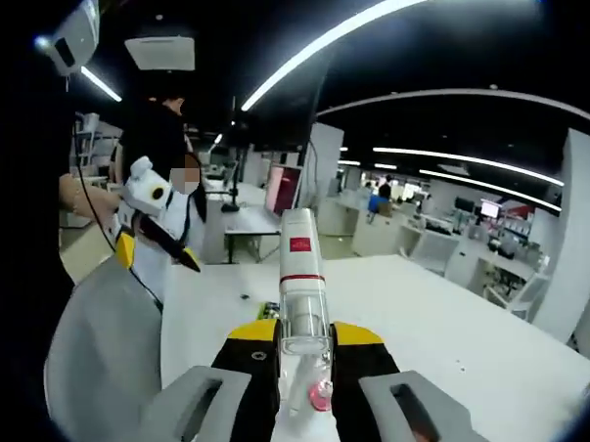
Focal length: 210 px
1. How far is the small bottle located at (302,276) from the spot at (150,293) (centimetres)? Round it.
The actual distance between the small bottle located at (302,276) and the spot at (150,293) is close to 48 cm.
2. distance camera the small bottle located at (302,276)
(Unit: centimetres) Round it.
The distance from the camera to the small bottle located at (302,276) is 12 cm.
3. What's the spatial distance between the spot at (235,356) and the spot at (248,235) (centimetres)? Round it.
The distance of the spot at (235,356) from the spot at (248,235) is about 70 cm.
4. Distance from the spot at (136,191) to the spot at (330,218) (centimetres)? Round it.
The Euclidean distance from the spot at (330,218) to the spot at (136,191) measures 407 cm.
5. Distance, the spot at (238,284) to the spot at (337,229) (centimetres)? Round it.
The Euclidean distance from the spot at (238,284) to the spot at (337,229) measures 373 cm.
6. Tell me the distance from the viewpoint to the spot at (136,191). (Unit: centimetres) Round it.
Looking through the camera, the spot at (136,191) is about 25 cm away.
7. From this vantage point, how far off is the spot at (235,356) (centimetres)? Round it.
Measured from the camera, the spot at (235,356) is 7 cm away.
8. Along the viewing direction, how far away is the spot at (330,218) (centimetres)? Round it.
The estimated depth of the spot at (330,218) from the camera is 420 cm.
